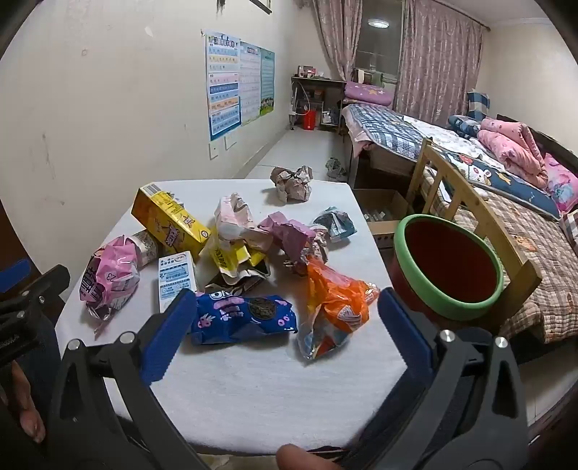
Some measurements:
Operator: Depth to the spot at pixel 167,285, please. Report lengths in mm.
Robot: about 244 millimeters
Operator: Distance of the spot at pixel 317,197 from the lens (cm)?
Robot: about 49.3 centimeters
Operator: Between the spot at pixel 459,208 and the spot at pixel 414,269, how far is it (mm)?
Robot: about 480 millimeters
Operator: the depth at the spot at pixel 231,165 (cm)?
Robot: about 131.4 centimeters
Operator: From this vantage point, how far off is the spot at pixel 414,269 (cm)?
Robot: about 28.6 centimeters
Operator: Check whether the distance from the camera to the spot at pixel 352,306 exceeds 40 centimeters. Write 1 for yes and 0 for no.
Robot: 0
